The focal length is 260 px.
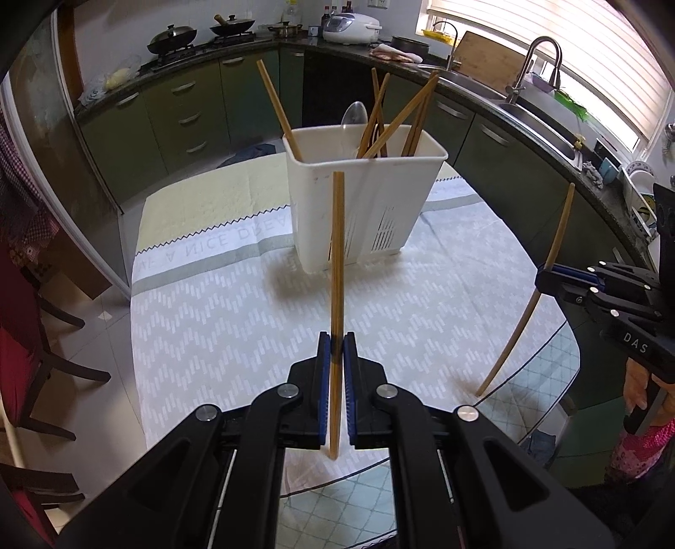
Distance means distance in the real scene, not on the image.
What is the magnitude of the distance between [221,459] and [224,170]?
0.469 metres

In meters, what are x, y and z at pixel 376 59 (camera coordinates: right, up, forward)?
(0.172, 0.917, 0.800)

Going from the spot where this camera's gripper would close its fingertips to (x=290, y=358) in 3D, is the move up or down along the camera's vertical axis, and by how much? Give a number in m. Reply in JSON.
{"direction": "down", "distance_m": 0.050}

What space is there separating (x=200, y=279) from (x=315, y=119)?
4.647 ft

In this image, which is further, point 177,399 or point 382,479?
point 177,399

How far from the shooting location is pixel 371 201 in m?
0.231

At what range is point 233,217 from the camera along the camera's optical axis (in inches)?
13.96

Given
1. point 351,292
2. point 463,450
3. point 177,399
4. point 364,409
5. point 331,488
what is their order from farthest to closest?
point 351,292, point 177,399, point 331,488, point 364,409, point 463,450

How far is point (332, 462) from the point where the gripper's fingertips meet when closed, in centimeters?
16.2

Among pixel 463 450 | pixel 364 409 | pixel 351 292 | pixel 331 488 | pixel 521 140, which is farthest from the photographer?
pixel 521 140

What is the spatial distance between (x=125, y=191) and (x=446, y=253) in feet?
5.930

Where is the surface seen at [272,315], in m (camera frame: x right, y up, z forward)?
(-0.070, -0.043, 0.282)

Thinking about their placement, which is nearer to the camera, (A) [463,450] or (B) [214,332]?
(A) [463,450]

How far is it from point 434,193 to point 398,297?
0.232 metres

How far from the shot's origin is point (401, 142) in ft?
0.800

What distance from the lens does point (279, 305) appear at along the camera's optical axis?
289 millimetres

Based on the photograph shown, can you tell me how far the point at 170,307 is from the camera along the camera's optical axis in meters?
0.273

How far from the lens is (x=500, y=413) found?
23.4cm

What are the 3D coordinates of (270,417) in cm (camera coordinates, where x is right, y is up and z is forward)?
(-1.9, -4.1, 6.7)

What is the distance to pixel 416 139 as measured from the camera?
0.772 ft

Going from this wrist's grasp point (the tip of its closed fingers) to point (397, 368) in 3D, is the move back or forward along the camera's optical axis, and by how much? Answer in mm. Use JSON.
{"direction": "forward", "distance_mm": 131}

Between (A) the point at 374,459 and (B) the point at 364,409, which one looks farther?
(A) the point at 374,459

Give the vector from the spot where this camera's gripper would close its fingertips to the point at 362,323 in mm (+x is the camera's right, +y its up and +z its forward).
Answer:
(31, -17, 156)

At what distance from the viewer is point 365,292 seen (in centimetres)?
30.7

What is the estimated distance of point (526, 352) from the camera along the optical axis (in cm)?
27.7

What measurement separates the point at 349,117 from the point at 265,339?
0.241m

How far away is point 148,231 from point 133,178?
4.591ft
